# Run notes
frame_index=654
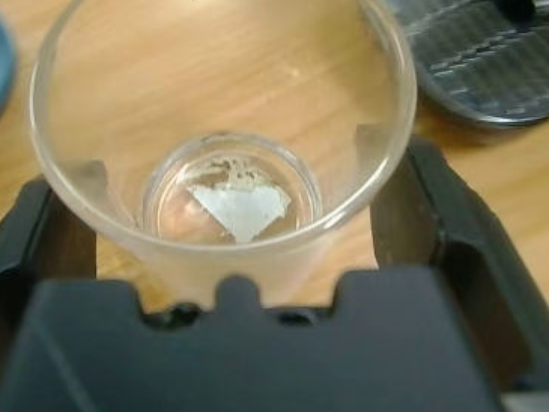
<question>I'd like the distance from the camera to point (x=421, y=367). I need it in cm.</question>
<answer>5.0</answer>
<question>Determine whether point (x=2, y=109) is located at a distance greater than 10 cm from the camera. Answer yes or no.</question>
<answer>yes</answer>
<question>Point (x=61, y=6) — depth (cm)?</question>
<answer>18.5</answer>
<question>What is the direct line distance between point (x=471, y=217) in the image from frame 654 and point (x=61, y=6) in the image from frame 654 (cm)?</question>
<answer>18.6</answer>
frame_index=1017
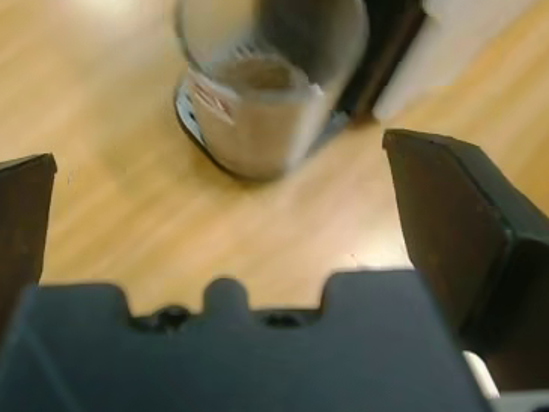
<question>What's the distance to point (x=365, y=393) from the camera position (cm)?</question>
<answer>4.8</answer>
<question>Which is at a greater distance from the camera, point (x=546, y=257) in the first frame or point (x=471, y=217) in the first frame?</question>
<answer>point (x=546, y=257) in the first frame</answer>
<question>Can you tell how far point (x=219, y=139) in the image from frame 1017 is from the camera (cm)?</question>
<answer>20.3</answer>
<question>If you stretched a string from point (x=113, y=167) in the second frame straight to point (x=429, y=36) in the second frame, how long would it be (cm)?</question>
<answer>17.8</answer>
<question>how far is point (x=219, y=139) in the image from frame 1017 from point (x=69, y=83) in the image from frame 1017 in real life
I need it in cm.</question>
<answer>13.1</answer>
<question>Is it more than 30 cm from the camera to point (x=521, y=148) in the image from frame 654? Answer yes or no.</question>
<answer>no</answer>
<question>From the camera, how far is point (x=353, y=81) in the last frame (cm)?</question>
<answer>23.2</answer>
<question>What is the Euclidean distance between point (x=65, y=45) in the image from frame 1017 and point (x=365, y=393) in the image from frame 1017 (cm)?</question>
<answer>29.7</answer>
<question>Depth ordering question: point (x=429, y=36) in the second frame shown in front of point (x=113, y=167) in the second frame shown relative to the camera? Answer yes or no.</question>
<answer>yes</answer>
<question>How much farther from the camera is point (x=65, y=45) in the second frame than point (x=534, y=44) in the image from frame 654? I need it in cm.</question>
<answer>10.4</answer>
